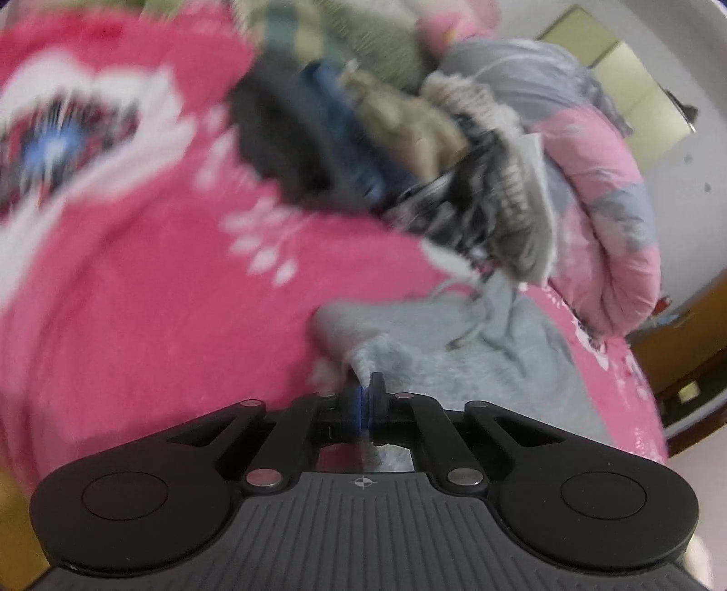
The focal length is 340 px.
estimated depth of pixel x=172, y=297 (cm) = 14
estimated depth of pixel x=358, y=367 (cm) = 15
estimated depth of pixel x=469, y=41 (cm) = 55
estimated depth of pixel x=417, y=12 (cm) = 68
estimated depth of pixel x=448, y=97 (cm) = 38
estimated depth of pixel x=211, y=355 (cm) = 14
